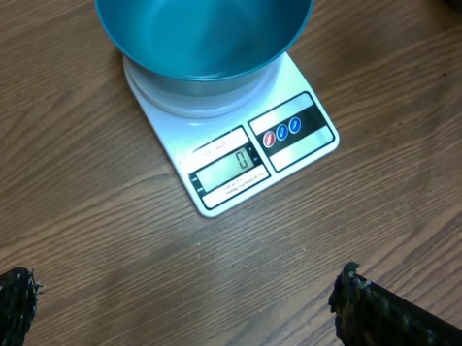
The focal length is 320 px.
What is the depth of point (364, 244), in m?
0.29
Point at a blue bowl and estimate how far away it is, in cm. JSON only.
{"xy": [199, 40], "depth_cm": 29.4}
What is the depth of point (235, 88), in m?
0.26
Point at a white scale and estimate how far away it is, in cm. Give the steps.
Pixel: (242, 136)
Edges: (161, 142), (297, 68)
Apparent size = sqrt((297 - 161)^2 + (142 - 68)^2) = 155 px
True size: about 15.1 cm
Distance from the camera = focal length * true size / apparent size = 320 * 15.1 / 155 = 31.2 cm
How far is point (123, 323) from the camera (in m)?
0.28
